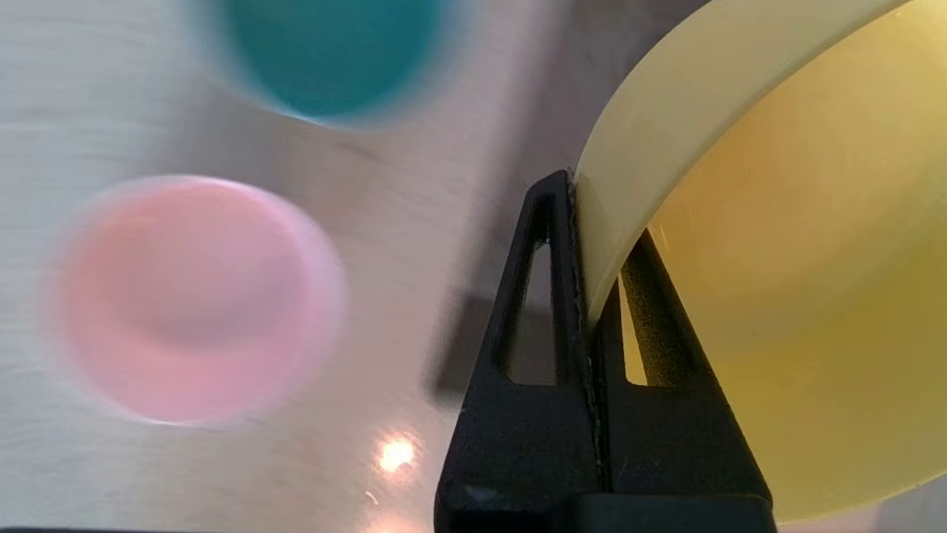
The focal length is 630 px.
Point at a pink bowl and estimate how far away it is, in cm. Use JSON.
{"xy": [199, 291], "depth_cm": 32.2}
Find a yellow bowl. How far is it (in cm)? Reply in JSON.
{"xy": [860, 140], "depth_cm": 15.3}
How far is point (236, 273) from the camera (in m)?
0.326
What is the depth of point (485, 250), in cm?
39.0
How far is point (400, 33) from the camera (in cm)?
32.0
